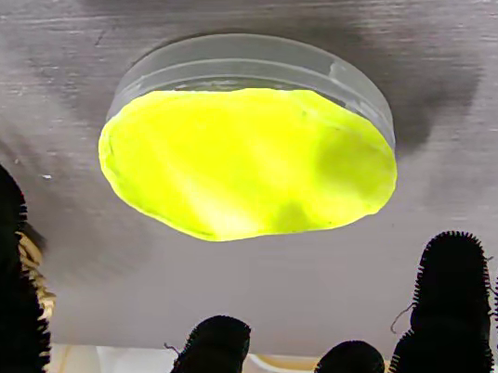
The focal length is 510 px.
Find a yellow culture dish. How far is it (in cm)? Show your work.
Location: (240, 163)
Edges: (102, 168), (394, 159)
Size in the image = √((394 − 102)² + (168 − 159)²) = 292 px
Real size ≈ 8.7 cm
Depth = focal length × real size ÷ size in the image = 510 × 8.7 ÷ 292 = 15.2 cm
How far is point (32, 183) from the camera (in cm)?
21.1
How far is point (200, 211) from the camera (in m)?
0.176
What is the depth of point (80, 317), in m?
0.428
